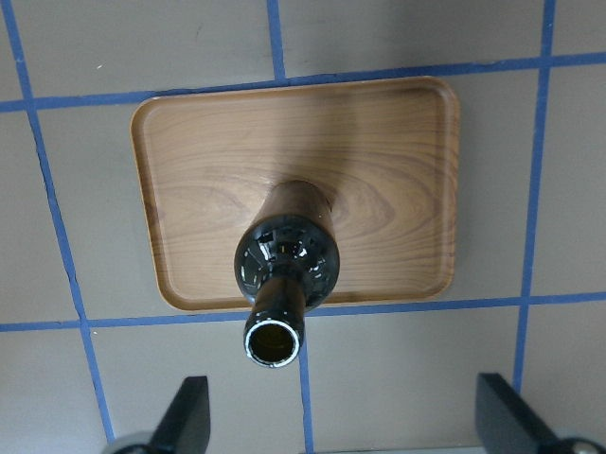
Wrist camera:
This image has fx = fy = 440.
<question>What's the distance between the gripper's fingertips and the tray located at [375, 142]?
a. 297 millimeters
b. 645 millimeters
c. 136 millimeters</question>
<answer>a</answer>
